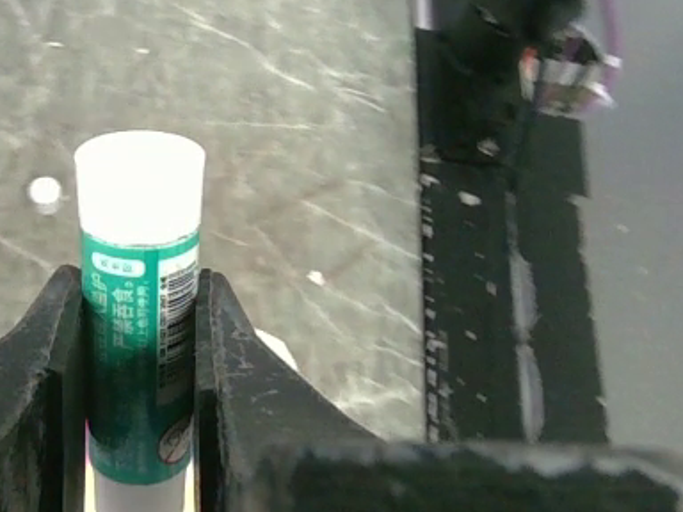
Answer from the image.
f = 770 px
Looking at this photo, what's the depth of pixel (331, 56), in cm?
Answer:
60.5 cm
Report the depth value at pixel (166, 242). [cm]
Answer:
11.3 cm
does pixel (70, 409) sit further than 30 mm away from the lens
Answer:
Yes
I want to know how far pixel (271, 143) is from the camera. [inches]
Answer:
22.3 in
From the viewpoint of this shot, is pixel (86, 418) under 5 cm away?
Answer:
No
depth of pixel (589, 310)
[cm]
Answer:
57.6 cm
